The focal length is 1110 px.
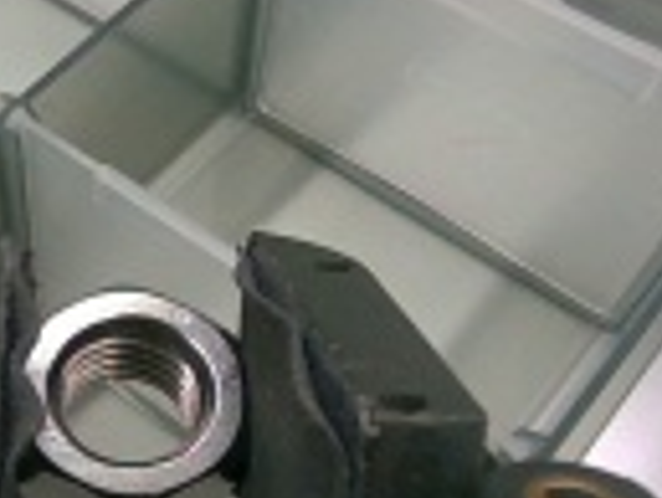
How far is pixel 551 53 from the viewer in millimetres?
139

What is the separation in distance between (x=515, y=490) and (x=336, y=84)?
10.2 centimetres

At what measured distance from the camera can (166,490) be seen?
85mm

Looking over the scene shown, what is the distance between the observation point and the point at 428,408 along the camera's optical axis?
69mm

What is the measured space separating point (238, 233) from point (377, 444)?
0.320 feet

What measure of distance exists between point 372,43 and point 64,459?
0.08 metres

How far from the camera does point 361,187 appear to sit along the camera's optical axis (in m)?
0.17

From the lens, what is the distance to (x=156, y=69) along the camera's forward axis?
0.14 m

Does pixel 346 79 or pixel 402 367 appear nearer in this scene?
pixel 402 367

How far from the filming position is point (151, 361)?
9.7 centimetres

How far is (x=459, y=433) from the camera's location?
6.8 centimetres

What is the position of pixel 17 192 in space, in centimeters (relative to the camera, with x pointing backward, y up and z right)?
(-12.3, 0.7, -3.5)

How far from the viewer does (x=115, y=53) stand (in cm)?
13.0

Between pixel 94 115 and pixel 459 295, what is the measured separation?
2.28 inches

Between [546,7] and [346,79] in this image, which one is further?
[346,79]

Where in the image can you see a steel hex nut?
(141, 382)

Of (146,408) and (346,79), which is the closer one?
(146,408)

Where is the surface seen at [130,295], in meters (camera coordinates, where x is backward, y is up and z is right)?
(-0.095, -0.004, -0.017)
